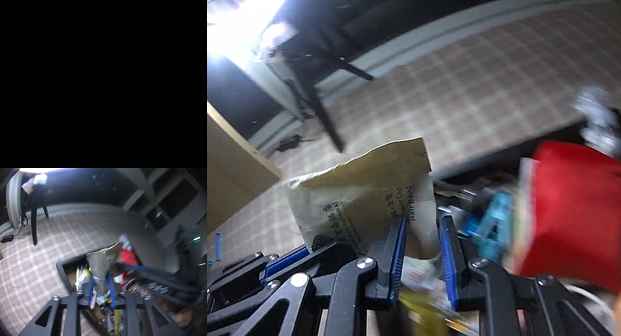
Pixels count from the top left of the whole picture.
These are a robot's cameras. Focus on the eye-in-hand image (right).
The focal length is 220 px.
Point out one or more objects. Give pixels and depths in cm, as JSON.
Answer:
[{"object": "red pouch", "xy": [575, 208], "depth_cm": 12.0}]

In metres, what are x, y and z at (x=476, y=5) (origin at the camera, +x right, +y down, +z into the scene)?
(0.123, -0.334, 0.344)

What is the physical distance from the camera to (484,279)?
6.9 centimetres

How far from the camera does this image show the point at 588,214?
0.11 meters

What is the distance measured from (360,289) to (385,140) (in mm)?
257

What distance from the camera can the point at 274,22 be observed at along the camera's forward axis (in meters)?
0.20

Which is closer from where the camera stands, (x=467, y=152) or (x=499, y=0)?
(x=467, y=152)

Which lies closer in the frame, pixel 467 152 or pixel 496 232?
pixel 496 232

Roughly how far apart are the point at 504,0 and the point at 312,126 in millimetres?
464

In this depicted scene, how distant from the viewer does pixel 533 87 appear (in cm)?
25.9

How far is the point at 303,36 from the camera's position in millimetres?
252

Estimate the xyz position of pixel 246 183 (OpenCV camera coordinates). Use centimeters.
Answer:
(-34.3, 3.1, 35.0)

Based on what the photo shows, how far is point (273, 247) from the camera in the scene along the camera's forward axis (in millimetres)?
304

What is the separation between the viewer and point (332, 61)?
359 millimetres

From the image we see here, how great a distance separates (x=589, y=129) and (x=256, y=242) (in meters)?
0.54

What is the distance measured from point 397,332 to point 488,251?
12.5cm

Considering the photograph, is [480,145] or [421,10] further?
[421,10]

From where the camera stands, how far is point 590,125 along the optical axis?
161mm
